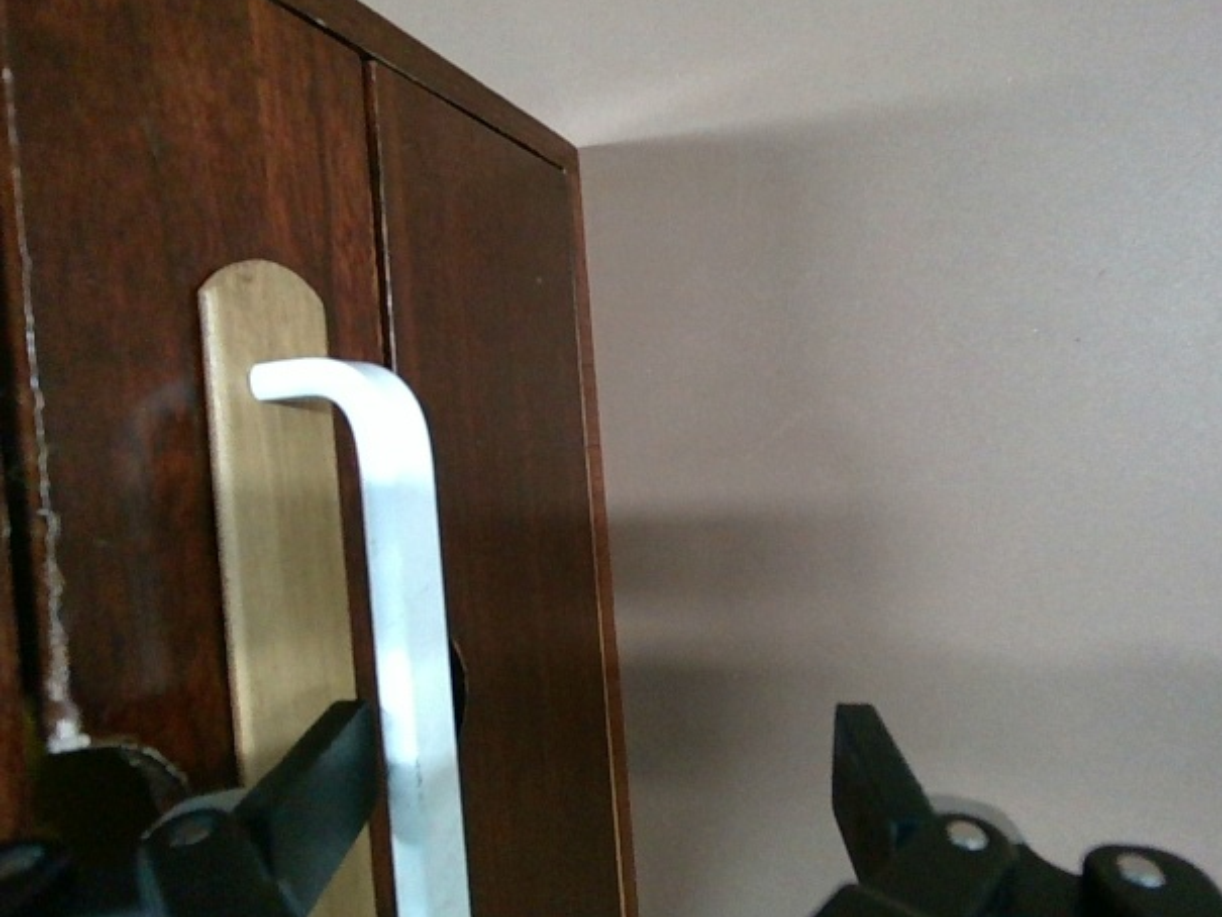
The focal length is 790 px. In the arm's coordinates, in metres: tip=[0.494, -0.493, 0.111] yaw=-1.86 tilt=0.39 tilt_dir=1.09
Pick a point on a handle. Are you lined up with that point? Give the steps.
Handle: pixel (404, 623)
Where the gripper would land: (754, 618)
Offset right in the image ≈ -0.019 m
Offset up in the image ≈ 0.033 m
Image right, in the arm's axes = (cos(yaw), sin(yaw)) = (cos(-1.86), sin(-1.86)) = (-0.285, -0.958)
Image up, in the arm's axes = (-sin(yaw), cos(yaw)) = (0.958, -0.285)
Move = offset right × image right + offset up × image up = -0.019 × (-0.285, -0.958) + 0.033 × (0.958, -0.285) = (0.037, 0.009) m
New position = tip + move = (0.494, -0.493) + (0.037, 0.009) = (0.531, -0.484) m
Distance to move = √(0.037² + 0.009²) = 0.038 m
Lined up (within 0.02 m)? 0.038 ≥ 0.02, so no
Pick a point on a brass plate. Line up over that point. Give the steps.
Brass plate: pixel (265, 520)
Where the gripper would land: (754, 618)
Offset right in the image ≈ -0.051 m
Offset up in the image ≈ 0.051 m
Image right, in the arm's axes = (cos(yaw), sin(yaw)) = (cos(-1.86), sin(-1.86)) = (-0.285, -0.958)
Image up, in the arm's axes = (-sin(yaw), cos(yaw)) = (0.958, -0.285)
Move = offset right × image right + offset up × image up = -0.051 × (-0.285, -0.958) + 0.051 × (0.958, -0.285) = (0.063, 0.034) m
New position = tip + move = (0.494, -0.493) + (0.063, 0.034) = (0.557, -0.459) m
Distance to move = √(0.063² + 0.034²) = 0.072 m
Already lined up (within 0.02 m)? 0.072 ≥ 0.02, so no
